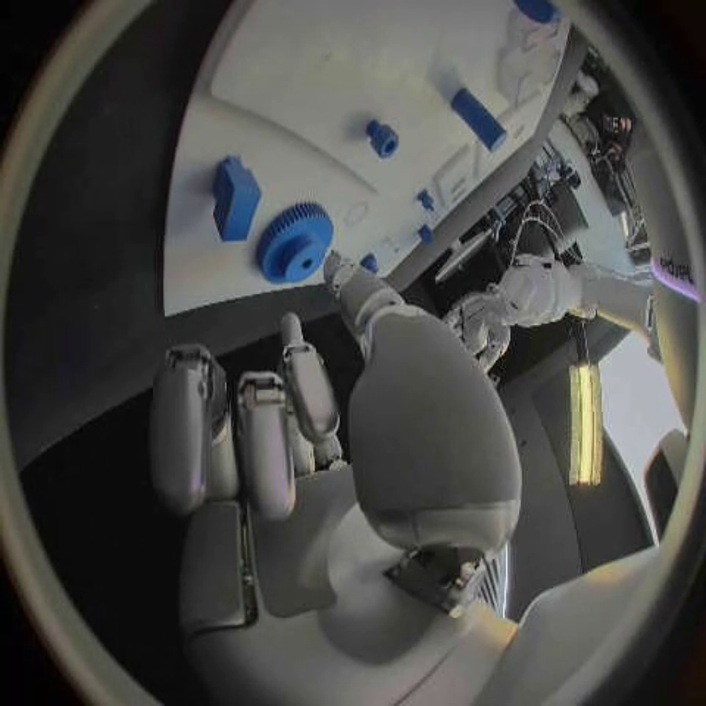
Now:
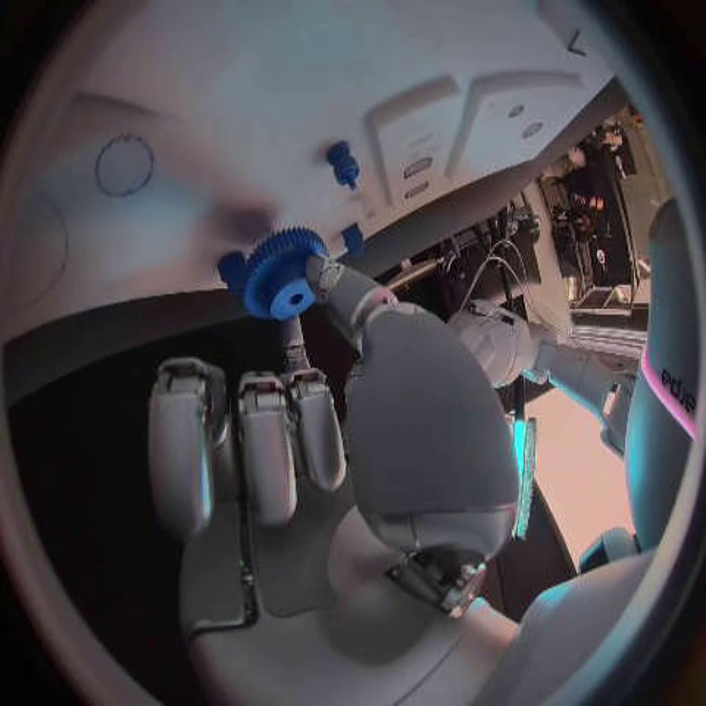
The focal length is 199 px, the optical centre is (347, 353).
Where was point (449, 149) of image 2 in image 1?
[473, 168]
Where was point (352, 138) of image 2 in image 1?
[428, 186]
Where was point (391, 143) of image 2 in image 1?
[445, 181]
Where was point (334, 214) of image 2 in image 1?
[417, 221]
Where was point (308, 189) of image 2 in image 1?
[408, 212]
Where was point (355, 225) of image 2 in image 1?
[425, 225]
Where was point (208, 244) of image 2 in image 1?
[363, 248]
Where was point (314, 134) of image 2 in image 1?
[415, 190]
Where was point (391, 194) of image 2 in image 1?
[444, 199]
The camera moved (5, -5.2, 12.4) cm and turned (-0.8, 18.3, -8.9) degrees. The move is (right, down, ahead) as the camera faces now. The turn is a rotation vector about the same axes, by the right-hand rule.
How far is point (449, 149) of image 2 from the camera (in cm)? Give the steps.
Same point in image 1: (473, 168)
Lens distortion: too large to triangulate
Estimated depth ≈ 10.7 cm
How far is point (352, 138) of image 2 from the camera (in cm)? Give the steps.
Same point in image 1: (428, 186)
Lens distortion: too large to triangulate
Estimated depth ≈ 8.3 cm
